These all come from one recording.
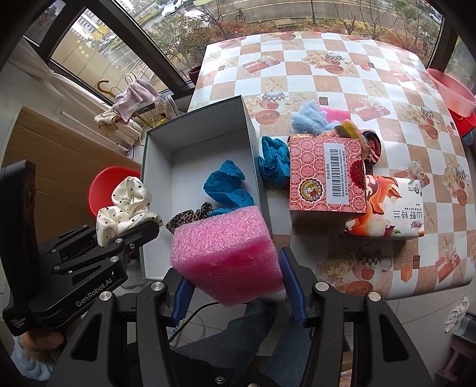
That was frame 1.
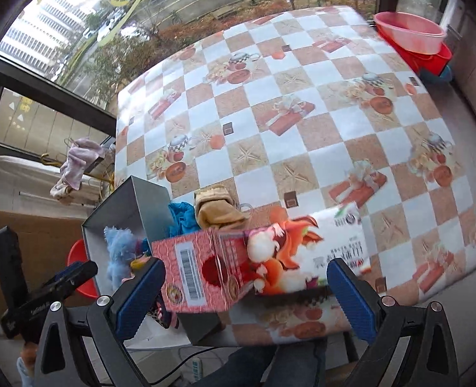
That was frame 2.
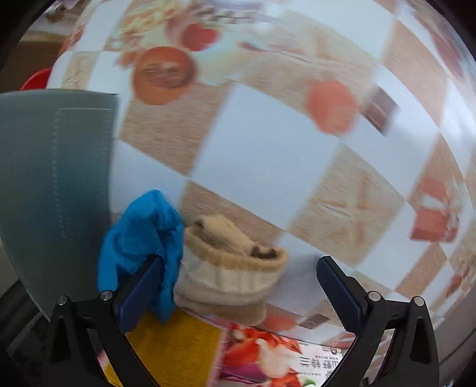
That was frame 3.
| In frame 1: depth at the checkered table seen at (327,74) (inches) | 13.2 |
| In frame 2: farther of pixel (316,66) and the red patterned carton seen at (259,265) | pixel (316,66) |
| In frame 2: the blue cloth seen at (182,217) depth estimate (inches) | 12.3 |
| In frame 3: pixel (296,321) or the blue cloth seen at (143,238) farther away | pixel (296,321) |
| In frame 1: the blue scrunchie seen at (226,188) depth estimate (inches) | 12.8 |
